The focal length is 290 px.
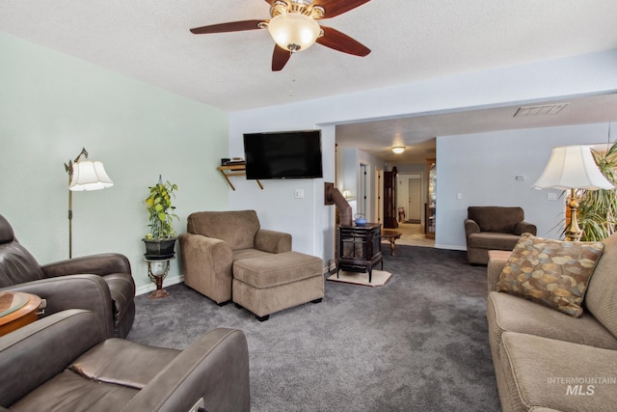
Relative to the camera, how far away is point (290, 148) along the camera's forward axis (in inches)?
137

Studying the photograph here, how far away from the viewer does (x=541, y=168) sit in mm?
5027

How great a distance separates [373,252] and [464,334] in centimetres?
150

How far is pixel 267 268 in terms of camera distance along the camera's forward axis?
2.50 m

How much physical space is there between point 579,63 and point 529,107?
53.0 inches

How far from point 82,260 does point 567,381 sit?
9.13 ft

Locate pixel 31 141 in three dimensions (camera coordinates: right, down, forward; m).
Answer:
(-2.18, -0.51, 2.29)

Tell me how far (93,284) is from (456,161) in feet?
19.2

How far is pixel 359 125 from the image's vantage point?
4684 millimetres

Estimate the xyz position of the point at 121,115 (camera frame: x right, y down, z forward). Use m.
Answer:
(-1.86, -0.90, 2.89)

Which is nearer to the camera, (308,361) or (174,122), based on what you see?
(308,361)

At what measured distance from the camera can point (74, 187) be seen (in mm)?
2252

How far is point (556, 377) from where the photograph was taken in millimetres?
984

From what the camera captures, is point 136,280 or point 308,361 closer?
point 308,361

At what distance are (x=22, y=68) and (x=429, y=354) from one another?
365 centimetres

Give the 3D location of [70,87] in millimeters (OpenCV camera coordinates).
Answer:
(-2052, -1024, 2510)

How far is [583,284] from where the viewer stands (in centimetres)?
154

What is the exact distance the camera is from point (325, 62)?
8.38 feet

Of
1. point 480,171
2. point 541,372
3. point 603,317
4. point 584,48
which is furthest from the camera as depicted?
point 480,171

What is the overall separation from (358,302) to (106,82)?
321cm

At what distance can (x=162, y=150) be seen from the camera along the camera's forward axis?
3293mm

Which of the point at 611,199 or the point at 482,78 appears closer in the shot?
the point at 611,199

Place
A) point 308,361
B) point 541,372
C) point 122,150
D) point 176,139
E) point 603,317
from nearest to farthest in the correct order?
point 541,372 < point 603,317 < point 308,361 < point 122,150 < point 176,139
